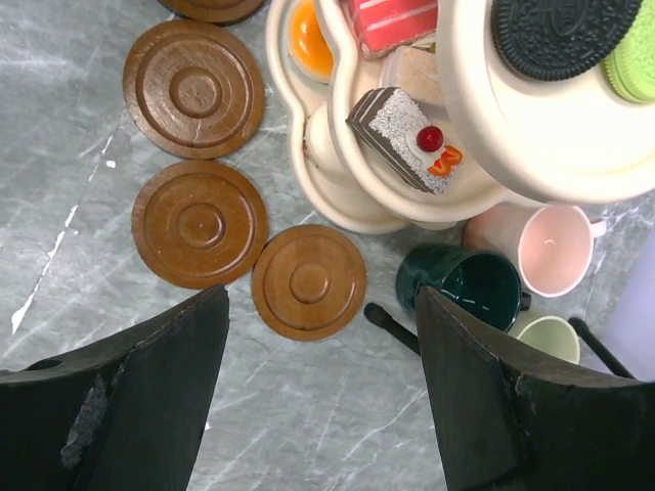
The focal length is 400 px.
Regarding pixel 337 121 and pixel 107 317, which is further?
pixel 107 317

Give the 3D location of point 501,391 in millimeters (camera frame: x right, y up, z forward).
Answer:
(29, -26, 70)

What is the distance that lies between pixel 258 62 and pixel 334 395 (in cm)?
32.1

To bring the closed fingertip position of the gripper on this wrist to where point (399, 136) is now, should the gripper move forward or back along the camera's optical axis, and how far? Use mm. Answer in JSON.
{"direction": "forward", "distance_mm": 65}

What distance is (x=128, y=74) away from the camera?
0.310 metres

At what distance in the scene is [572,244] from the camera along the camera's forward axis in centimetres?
38.6

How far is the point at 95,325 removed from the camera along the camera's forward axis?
0.330m

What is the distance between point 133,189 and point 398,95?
0.233m

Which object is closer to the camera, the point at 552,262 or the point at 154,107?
the point at 154,107

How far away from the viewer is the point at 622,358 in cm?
51.3

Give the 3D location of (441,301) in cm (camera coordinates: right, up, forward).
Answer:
(3.2, -1.8, 12.2)

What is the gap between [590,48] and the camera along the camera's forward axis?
135 millimetres

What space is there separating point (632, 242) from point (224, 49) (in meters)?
0.535

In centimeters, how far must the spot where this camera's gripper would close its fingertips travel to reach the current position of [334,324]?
24.3

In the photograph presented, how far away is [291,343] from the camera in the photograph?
1.261 feet

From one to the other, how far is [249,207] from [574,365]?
0.303 metres

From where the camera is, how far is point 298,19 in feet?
1.048

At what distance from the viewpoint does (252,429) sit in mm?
383

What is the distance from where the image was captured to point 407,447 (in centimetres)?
44.1

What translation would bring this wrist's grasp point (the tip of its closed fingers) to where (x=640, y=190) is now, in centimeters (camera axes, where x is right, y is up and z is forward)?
(12.1, 3.8, 0.2)

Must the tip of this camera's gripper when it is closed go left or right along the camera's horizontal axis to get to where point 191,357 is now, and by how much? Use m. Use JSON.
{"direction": "left", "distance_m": 0.034}

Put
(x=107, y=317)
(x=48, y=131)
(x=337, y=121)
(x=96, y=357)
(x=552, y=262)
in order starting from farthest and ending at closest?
(x=552, y=262) > (x=107, y=317) > (x=48, y=131) > (x=337, y=121) > (x=96, y=357)

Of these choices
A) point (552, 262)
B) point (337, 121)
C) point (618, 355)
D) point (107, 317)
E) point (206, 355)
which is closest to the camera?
point (206, 355)

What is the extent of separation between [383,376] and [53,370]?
0.383 metres

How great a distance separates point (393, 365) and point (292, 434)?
12.3 centimetres

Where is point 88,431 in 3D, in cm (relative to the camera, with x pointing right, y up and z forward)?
(-4.1, -3.1, 6.6)

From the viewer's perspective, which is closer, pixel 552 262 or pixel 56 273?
pixel 56 273
